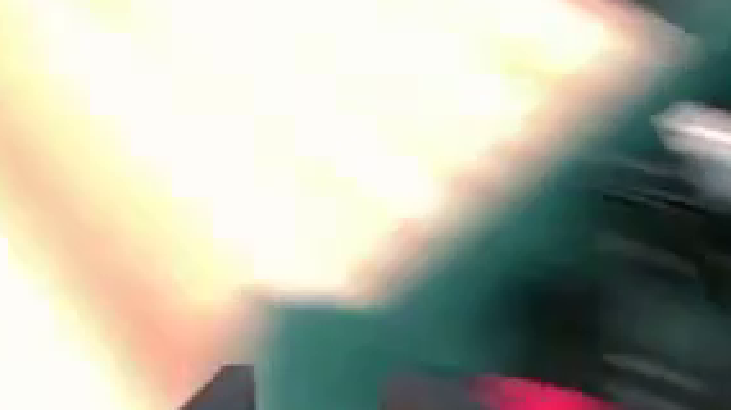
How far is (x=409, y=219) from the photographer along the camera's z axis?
1.133 feet

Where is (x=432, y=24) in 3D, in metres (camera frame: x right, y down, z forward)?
(0.029, -0.084, 0.400)

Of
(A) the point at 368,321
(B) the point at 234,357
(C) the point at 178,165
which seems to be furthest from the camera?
(C) the point at 178,165

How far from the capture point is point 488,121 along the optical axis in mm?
370

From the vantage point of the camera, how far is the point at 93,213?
1.141 ft

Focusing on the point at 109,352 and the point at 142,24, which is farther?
the point at 142,24

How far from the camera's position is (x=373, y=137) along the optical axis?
1.204ft

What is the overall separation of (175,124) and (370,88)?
0.089 metres

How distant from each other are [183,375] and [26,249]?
9.2 centimetres

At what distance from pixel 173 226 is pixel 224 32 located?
0.357ft

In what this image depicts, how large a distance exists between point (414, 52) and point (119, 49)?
14.1cm

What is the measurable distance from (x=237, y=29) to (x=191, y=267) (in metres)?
0.129

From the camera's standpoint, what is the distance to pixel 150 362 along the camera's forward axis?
0.313 metres

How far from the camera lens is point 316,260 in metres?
0.336

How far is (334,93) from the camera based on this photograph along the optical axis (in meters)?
0.379

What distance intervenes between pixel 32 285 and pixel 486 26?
234mm

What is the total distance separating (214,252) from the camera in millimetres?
338

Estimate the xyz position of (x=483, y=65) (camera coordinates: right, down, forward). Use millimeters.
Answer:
(51, -62, 386)

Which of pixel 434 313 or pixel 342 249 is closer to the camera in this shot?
pixel 434 313

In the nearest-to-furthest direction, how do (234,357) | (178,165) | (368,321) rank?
(368,321), (234,357), (178,165)

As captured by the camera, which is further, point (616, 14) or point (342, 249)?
point (616, 14)

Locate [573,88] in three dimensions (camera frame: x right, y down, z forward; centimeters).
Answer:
(8.8, -5.0, 37.9)

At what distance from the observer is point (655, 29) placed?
395 millimetres
